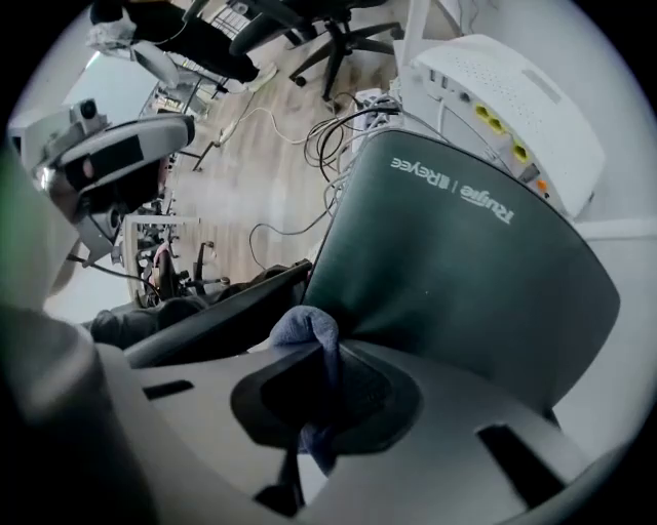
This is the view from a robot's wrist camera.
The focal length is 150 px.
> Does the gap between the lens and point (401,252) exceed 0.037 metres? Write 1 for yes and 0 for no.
1
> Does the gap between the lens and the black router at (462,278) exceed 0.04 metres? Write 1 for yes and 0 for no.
1
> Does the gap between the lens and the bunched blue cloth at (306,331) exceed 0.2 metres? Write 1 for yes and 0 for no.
0
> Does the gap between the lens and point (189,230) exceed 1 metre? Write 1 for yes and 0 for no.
1
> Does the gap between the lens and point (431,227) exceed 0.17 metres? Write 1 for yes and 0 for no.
0
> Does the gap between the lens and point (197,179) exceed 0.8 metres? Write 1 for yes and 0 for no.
1
